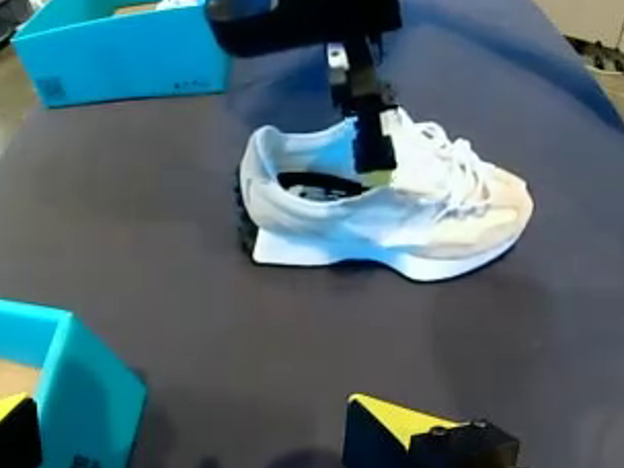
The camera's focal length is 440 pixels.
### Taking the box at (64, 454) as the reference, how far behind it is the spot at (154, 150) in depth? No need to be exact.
Roughly 305 millimetres

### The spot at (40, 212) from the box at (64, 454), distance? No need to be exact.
Roughly 350 millimetres

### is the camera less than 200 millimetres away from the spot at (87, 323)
No

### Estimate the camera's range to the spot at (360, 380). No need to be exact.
Roughly 346 millimetres

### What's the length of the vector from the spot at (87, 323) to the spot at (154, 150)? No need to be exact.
Roughly 240 millimetres

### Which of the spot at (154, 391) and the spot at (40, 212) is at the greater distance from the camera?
The spot at (40, 212)

